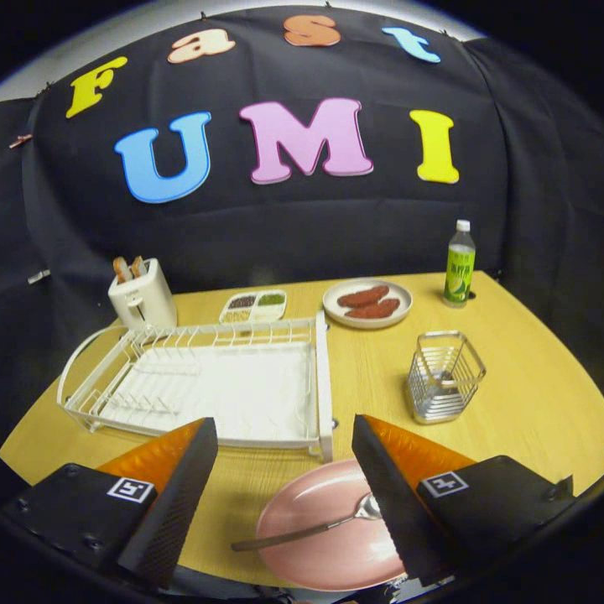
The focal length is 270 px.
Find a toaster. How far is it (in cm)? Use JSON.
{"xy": [143, 295], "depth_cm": 52.9}
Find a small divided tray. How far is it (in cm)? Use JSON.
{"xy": [253, 305], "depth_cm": 65.7}
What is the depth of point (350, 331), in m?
0.546
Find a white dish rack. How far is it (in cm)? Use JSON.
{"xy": [212, 382], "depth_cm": 44.2}
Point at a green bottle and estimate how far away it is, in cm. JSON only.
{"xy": [459, 264], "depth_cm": 49.0}
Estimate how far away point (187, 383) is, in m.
0.444
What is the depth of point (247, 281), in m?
0.821
